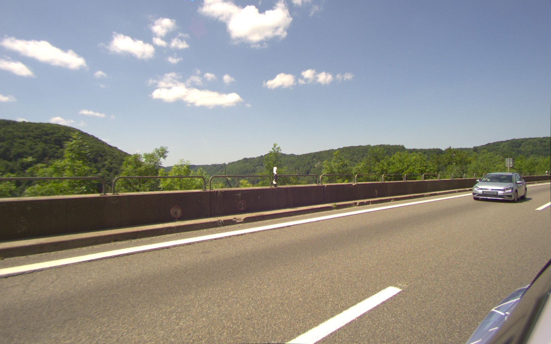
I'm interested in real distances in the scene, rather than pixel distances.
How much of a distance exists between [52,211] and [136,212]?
157 cm

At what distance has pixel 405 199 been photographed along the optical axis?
13.9 meters

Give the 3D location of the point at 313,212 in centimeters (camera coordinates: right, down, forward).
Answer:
(141, 143, 960)

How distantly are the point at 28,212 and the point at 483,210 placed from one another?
1365 cm

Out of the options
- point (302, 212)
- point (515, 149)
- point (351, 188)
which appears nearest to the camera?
point (302, 212)

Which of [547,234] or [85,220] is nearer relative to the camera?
[85,220]

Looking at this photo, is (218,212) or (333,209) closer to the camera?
(218,212)

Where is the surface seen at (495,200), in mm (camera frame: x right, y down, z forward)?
(11243, 1518, 14302)

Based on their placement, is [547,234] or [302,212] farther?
[302,212]

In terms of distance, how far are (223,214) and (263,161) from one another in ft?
25.5

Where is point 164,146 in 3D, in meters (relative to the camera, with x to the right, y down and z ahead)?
(-6.08, -1.24, 16.15)

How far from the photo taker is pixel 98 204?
6.17 meters

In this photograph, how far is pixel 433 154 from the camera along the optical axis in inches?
1889

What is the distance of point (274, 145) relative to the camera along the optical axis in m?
15.4

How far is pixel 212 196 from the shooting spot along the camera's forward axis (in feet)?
26.2

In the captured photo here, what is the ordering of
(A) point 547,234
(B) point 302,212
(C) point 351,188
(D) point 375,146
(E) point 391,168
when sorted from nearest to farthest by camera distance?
(A) point 547,234
(B) point 302,212
(C) point 351,188
(E) point 391,168
(D) point 375,146

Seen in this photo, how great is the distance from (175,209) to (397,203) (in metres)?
9.31

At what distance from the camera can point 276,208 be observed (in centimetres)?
949

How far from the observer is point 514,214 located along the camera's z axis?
376 inches

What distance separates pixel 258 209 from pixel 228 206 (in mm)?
1140

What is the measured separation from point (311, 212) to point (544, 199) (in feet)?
45.1

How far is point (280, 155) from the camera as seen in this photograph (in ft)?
52.5

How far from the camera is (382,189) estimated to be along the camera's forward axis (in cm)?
1417
